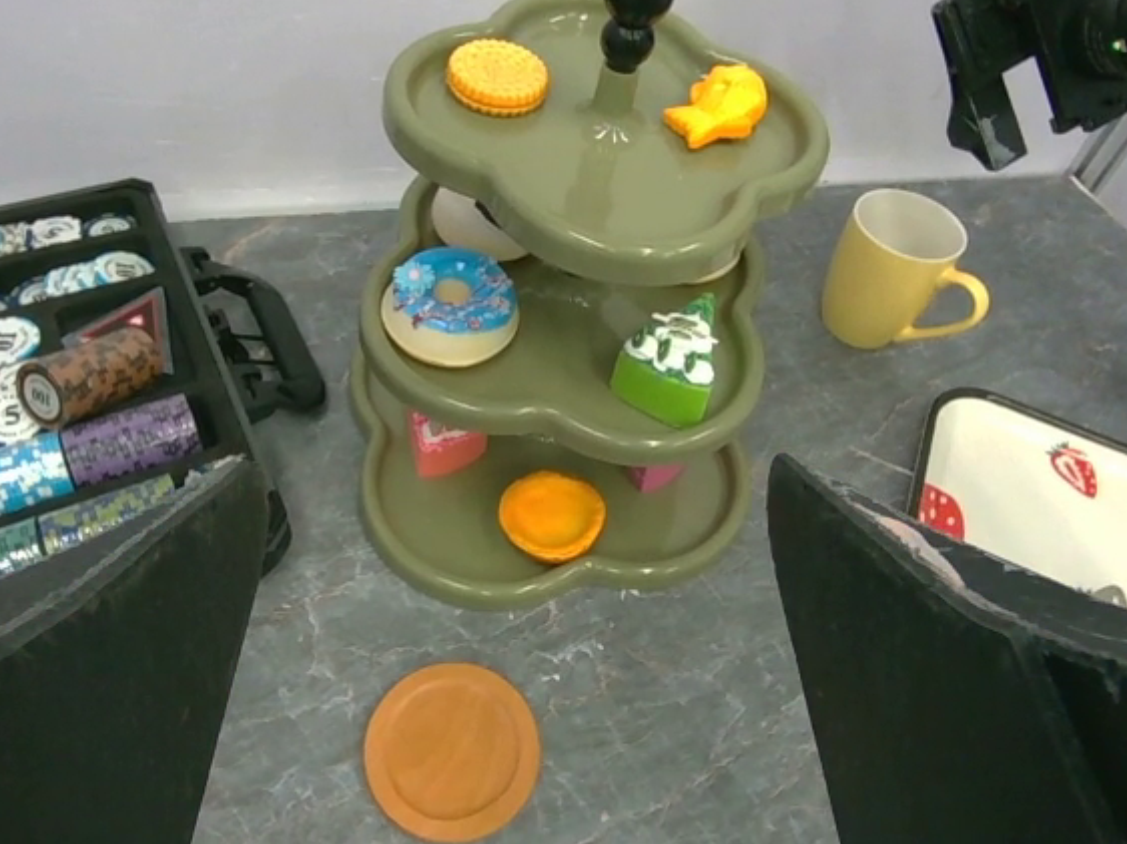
Prompt: Width of the orange cookie seen at (496, 73) please. In mm, please.
Response: 47

Prompt: What depth does the camera see the orange cookie seen at (496, 73) at (mm)?
Response: 398

Prompt: Calculate the distance from the strawberry tray seen at (1093, 514) to the orange cookie seen at (496, 73). In mm, please.
Response: 496

